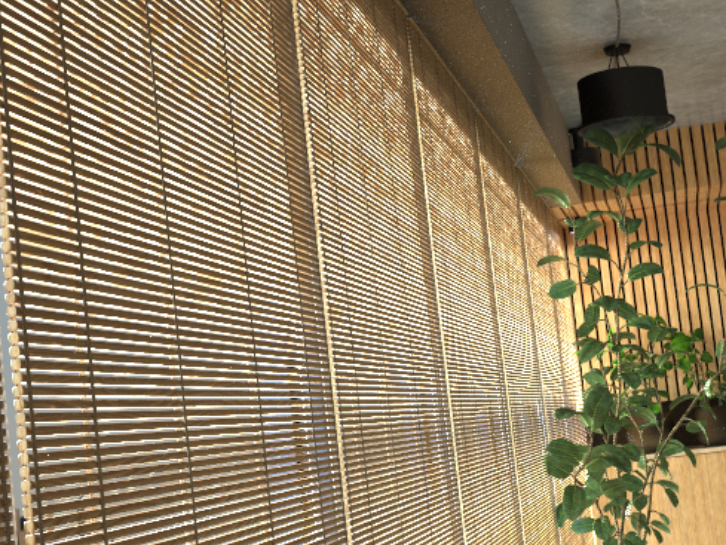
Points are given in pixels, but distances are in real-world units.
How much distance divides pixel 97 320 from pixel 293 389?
0.92m

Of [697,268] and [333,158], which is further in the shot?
[697,268]

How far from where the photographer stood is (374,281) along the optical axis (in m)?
3.60

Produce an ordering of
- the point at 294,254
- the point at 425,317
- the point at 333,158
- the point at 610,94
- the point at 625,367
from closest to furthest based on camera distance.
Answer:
the point at 294,254 → the point at 333,158 → the point at 425,317 → the point at 610,94 → the point at 625,367

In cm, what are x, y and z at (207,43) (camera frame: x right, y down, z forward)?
(-29, -43, 251)

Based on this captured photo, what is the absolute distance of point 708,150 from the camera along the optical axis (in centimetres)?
885

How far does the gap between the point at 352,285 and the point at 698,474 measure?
6456 mm

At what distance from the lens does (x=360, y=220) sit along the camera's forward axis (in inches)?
140

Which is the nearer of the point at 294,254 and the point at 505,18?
the point at 294,254

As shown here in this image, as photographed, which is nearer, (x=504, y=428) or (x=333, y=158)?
(x=333, y=158)

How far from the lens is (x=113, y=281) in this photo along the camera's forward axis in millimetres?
1963

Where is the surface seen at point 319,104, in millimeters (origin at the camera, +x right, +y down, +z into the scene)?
(-103, -412, 3278)

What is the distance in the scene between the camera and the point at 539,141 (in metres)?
6.90

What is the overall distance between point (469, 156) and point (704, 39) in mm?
1869

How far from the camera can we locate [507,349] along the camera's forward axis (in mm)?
6109

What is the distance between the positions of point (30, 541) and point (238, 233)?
3.29ft

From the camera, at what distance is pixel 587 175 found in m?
6.88

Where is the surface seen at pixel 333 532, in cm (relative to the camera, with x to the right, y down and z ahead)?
(-7, 59, 300)

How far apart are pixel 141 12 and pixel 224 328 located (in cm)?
57

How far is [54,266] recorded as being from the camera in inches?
70.4

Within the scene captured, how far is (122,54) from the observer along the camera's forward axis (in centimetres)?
211

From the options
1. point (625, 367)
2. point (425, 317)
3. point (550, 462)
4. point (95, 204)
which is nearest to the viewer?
point (95, 204)

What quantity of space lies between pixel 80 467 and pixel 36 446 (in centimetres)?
12
